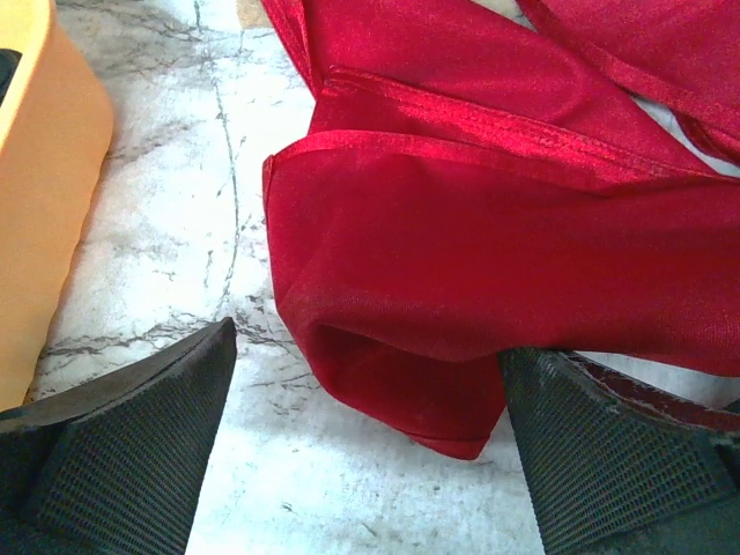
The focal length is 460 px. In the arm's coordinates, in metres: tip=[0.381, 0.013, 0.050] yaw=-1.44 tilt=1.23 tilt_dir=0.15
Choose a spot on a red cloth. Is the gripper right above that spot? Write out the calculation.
Red cloth: at (479, 201)
Where the gripper would land: (359, 346)
Gap right in the image ≈ 0.048 m
Gap up in the image ≈ 0.059 m
Image right, in the arm's axes = (cos(yaw), sin(yaw)) = (cos(-1.44), sin(-1.44)) = (0.130, -0.991)
Image up, in the arm's axes = (-sin(yaw), cos(yaw)) = (0.991, 0.130)
Move = gap right × image right + gap up × image up = 0.048 × (0.130, -0.991) + 0.059 × (0.991, 0.130) = (0.065, -0.040) m
New position = tip + move = (0.381, 0.013) + (0.065, -0.040) = (0.446, -0.027) m
Length of the move = √(0.065² + (-0.040)²) = 0.076 m
Lined up (within 0.02 m)? 0.076 ≥ 0.02, so no
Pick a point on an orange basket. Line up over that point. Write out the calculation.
Orange basket: at (54, 109)
Where the gripper would land: (359, 346)
Gap right in the image ≈ -0.114 m
Gap up in the image ≈ 0.086 m
Image right, in the arm's axes = (cos(yaw), sin(yaw)) = (cos(-1.44), sin(-1.44)) = (0.130, -0.991)
Image up, in the arm's axes = (-sin(yaw), cos(yaw)) = (0.991, 0.130)
Move = gap right × image right + gap up × image up = -0.114 × (0.130, -0.991) + 0.086 × (0.991, 0.130) = (0.070, 0.124) m
New position = tip + move = (0.381, 0.013) + (0.070, 0.124) = (0.451, 0.137) m
Length of the move = √(0.070² + 0.124²) = 0.142 m
Lined up already (within 0.02 m)? 0.142 ≥ 0.02, so no
